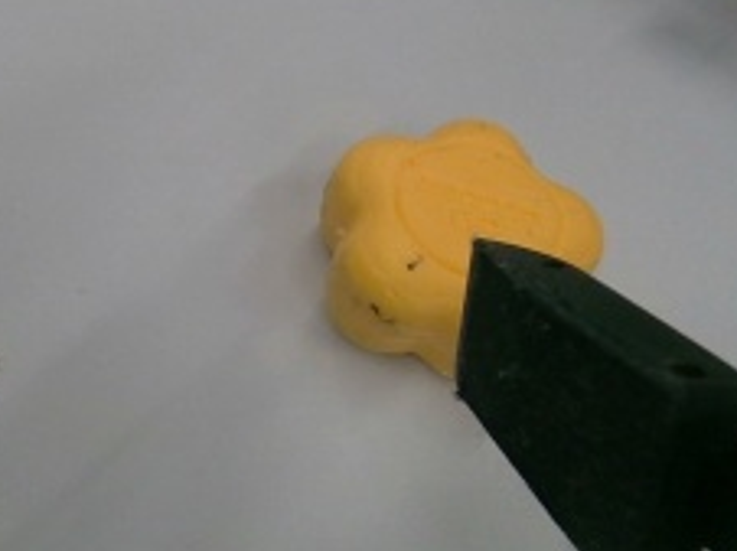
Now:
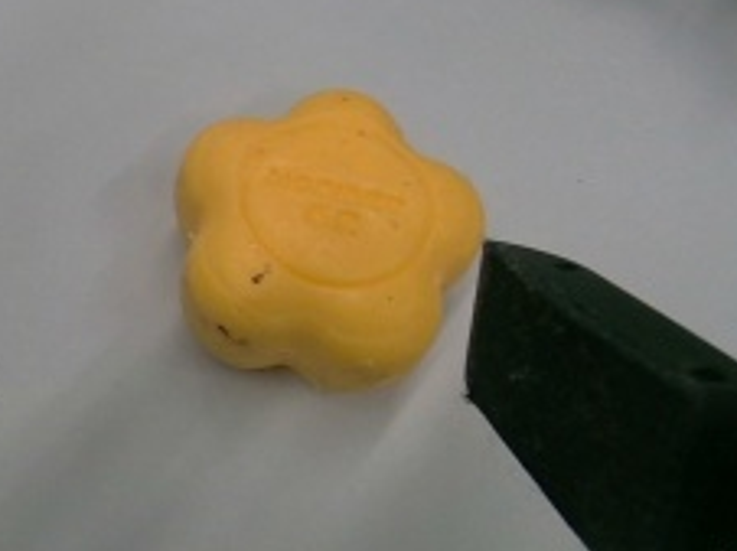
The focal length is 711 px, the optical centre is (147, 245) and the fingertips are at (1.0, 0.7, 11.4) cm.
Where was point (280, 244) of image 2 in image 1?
[430, 239]
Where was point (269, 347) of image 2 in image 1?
[413, 328]
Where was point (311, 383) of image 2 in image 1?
[436, 370]
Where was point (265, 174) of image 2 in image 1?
[416, 182]
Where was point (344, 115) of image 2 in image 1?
[482, 140]
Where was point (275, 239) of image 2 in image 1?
[426, 235]
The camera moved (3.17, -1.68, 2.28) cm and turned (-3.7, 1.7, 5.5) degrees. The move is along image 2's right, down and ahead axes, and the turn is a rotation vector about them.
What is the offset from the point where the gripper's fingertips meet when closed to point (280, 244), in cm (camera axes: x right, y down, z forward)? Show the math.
Same point in image 1: (430, 239)
Lens distortion: small
Without the rotation = (430, 239) rotated by (3.7, -1.7, -5.5) degrees = (403, 167)
Disparity in x = 403 - 280 = 123 px
Pixels from centre = 403 - 147 = 256 px
Depth = (focal length × move right - pixels from centre × move ahead) / disparity = (711 × 3.17 - 256 × 2.28) / 123 = (2253.87 - 583.68) / 123 = 1670.19 / 123 = 13.6 cm
Right of the camera = (x - centre x) × depth / focal length = (280 - 147) × 13.6 / 711 = 2.5 cm
Down from the camera = (y - centre y) × depth / focal length = (244 - 245) × 13.6 / 711 = 0.0 cm
Offset = (right, down, depth) - fingertips = (2.5, 0.0, 13.6) - (1.0, 0.7, 11.4) = (1.5, -0.7, 2.2) cm
Between the fingers? no
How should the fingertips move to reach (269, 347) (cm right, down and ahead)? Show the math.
Same point in image 1: (413, 328)
Lens distortion: small
Without the rotation = (413, 328) rotated by (3.7, -1.7, -5.5) degrees = (393, 257)
Disparity in x = 393 - 269 = 124 px
Pixels from centre = 393 - 147 = 246 px
Depth = (focal length × move right - pixels from centre × move ahead) / disparity = (711 × 3.17 - 246 × 2.28) / 124 = (2253.87 - 560.88) / 124 = 1692.99 / 124 = 13.7 cm
Right of the camera = (x - centre x) × depth / focal length = (269 - 147) × 13.7 / 711 = 2.4 cm
Down from the camera = (y - centre y) × depth / focal length = (347 - 245) × 13.7 / 711 = 2.0 cm
Offset = (right, down, depth) - fingertips = (2.4, 2.0, 13.7) - (1.0, 0.7, 11.4) = (1.4, 1.3, 2.3) cm
Between the fingers? no
